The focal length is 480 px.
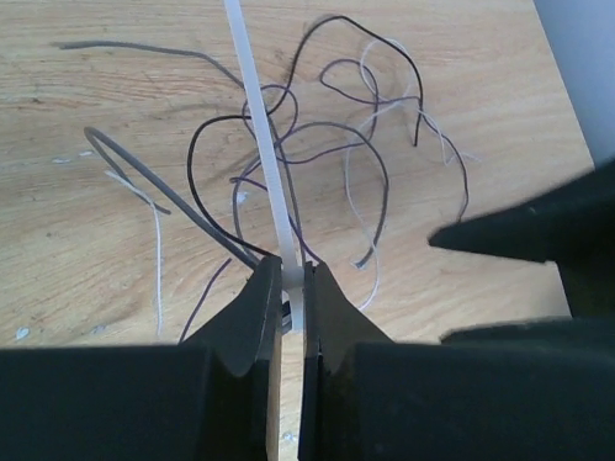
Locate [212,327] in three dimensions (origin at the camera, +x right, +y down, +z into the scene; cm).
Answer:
(-1.8, 1.8, 9.2)

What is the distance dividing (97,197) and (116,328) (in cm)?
8.0

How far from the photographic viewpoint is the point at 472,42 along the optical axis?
1.799 ft

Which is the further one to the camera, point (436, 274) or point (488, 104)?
point (488, 104)

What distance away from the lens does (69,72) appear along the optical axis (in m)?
0.30

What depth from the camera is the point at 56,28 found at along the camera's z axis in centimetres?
29.6

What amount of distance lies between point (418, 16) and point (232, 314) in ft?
1.61

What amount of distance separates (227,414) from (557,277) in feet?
1.93

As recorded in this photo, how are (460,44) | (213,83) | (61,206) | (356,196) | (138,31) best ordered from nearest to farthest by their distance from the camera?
(61,206) → (138,31) → (213,83) → (356,196) → (460,44)

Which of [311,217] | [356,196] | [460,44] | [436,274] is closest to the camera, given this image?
[311,217]

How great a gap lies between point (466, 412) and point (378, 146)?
416mm

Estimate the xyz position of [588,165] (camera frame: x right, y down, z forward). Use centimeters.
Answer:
(37.2, -8.6, 64.3)

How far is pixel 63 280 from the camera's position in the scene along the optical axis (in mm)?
274

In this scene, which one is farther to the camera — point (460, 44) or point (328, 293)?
point (460, 44)

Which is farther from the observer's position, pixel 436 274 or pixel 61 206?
pixel 436 274

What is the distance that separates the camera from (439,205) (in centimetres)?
46.6

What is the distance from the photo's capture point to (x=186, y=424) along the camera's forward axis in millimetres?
31

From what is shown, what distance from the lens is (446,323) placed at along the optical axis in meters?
0.44

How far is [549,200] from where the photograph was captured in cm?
22.7

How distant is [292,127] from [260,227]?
0.09 metres

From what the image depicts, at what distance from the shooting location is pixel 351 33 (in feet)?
1.45

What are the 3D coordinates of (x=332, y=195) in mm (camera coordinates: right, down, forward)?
(20, -29, 395)

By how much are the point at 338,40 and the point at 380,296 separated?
0.23m
